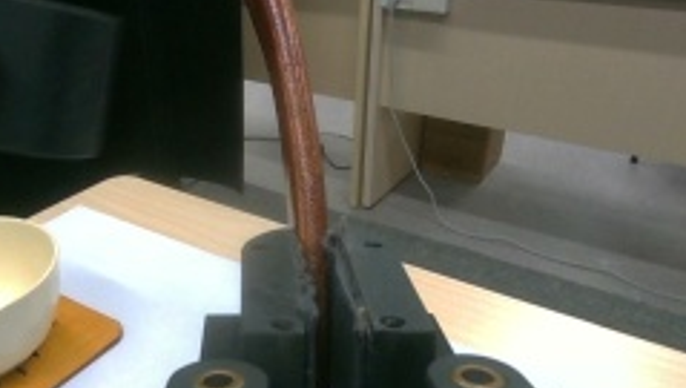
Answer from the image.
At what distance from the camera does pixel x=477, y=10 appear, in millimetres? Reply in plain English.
Depth: 1553 millimeters.
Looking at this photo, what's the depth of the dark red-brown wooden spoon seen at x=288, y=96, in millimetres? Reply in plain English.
Maybe 90 millimeters.
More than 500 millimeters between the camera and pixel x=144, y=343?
nope
